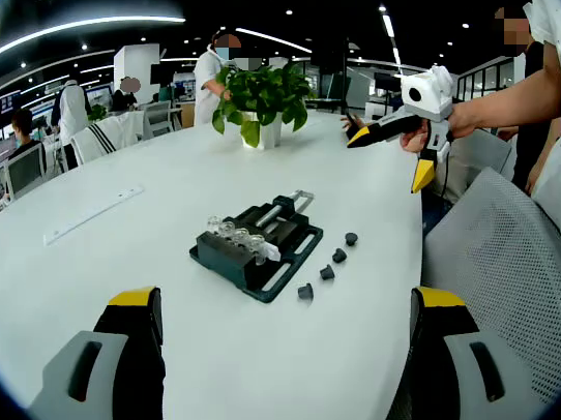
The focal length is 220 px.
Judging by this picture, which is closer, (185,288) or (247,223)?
(185,288)

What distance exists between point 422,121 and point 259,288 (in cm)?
35.0

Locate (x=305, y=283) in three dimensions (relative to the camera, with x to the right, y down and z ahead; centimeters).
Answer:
(3.1, 9.0, 25.3)

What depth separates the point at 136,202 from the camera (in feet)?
1.365

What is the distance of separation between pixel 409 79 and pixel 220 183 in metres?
0.440

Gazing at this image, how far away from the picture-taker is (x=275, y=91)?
0.612m

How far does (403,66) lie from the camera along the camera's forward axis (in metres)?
4.299

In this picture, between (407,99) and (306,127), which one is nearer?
(407,99)

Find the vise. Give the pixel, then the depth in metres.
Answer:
(236,260), 0.225 metres

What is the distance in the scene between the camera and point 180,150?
29.98 inches

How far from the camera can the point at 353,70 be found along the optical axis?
462.4 cm

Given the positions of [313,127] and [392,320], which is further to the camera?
[313,127]

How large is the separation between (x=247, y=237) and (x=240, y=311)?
0.280ft

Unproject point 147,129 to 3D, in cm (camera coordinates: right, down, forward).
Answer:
(-75.9, -44.7, 101.5)

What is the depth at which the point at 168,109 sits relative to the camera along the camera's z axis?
2806 millimetres

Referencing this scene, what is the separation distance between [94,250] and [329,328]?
379 millimetres

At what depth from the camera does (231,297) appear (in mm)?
233

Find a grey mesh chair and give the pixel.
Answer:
(502,258)

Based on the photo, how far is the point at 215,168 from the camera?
58.3 centimetres
